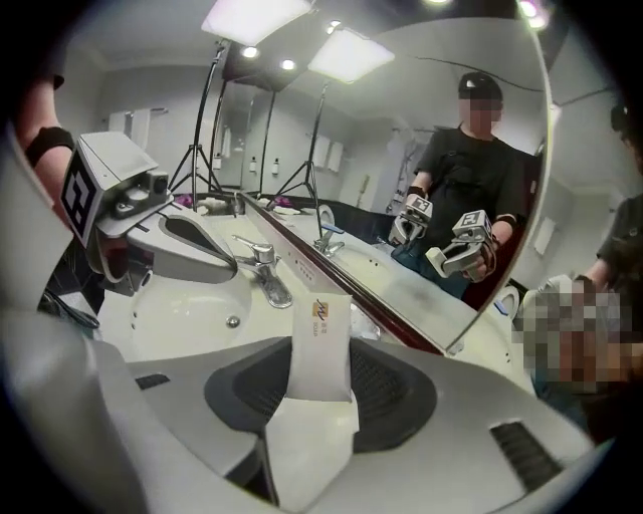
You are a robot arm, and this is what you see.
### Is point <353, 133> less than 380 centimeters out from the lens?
yep

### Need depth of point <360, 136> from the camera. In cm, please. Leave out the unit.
163.4

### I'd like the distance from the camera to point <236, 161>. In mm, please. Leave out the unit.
1253

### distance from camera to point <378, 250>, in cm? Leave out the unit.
93.0

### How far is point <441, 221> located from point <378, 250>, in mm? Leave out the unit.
415

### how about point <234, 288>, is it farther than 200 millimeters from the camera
yep

